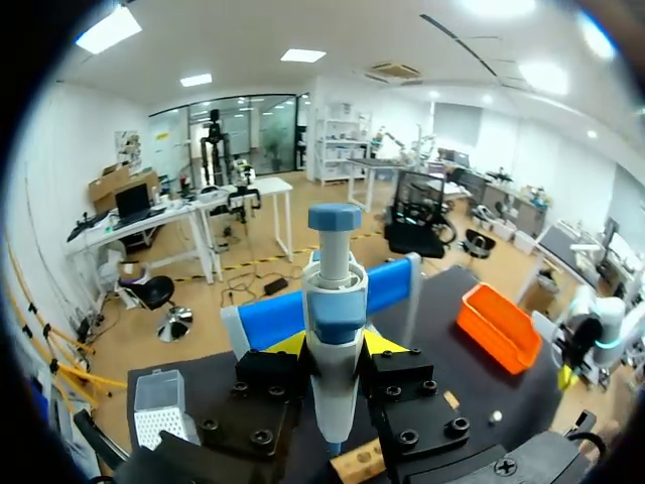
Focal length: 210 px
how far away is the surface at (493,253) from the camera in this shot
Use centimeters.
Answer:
~236.8 centimeters
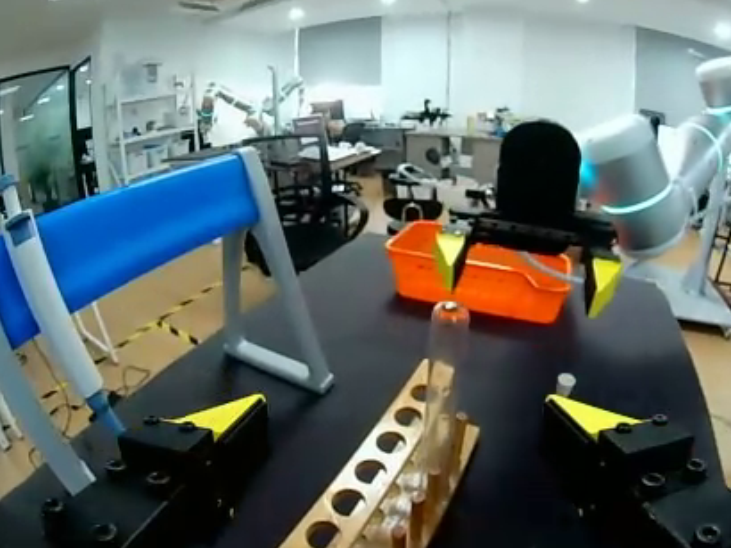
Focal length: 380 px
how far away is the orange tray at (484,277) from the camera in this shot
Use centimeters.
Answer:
~53.9 centimeters
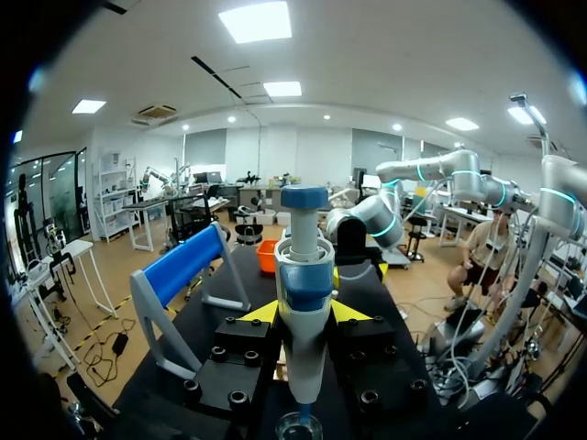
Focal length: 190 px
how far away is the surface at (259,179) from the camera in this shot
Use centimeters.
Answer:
~480.0 centimeters
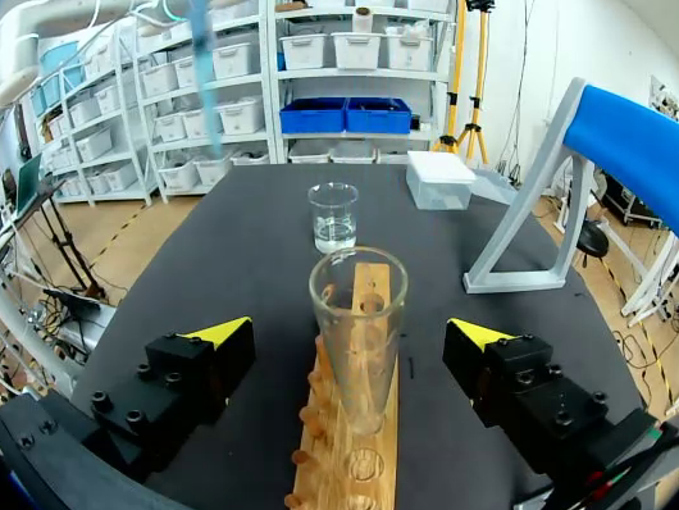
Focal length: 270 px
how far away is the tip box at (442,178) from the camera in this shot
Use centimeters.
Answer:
~41.6 centimeters
